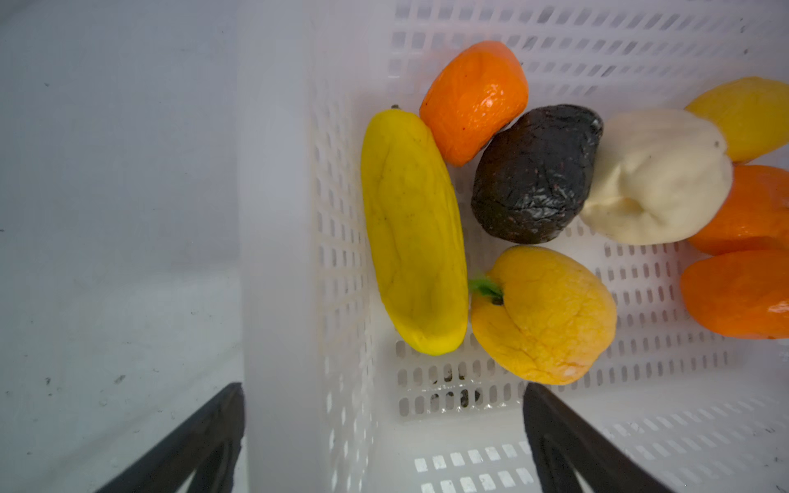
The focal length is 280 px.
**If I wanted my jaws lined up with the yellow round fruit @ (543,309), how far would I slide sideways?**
7.1cm to the right

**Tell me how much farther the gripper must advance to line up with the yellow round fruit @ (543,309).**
Approximately 3.5cm

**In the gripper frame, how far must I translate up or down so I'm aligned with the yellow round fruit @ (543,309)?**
0.8cm up

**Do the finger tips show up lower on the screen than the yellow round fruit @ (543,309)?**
Yes

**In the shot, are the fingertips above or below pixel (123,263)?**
Below

